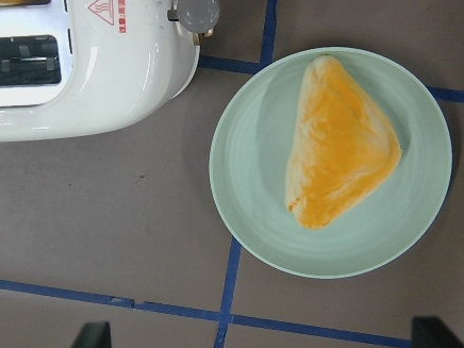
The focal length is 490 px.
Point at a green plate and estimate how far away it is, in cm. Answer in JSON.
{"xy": [376, 231], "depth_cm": 43.7}
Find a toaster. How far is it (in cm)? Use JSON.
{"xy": [83, 60], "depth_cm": 26.3}
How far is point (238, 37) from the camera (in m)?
0.41
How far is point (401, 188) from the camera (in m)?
0.43
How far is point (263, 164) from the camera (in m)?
0.43
